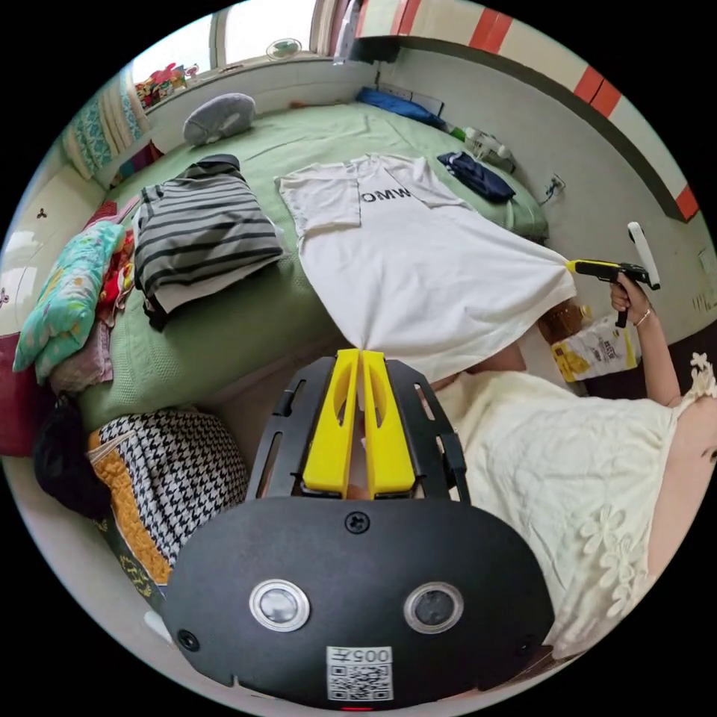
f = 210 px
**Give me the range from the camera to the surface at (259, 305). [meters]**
About 0.413m.

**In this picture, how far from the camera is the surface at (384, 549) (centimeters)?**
About 4.0cm.

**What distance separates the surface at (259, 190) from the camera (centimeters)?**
About 46.1cm.

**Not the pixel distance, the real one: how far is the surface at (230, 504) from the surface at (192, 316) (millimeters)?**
About 534mm.

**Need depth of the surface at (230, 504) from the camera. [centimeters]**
About 46.0cm.

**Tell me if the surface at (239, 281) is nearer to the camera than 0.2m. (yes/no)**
No.

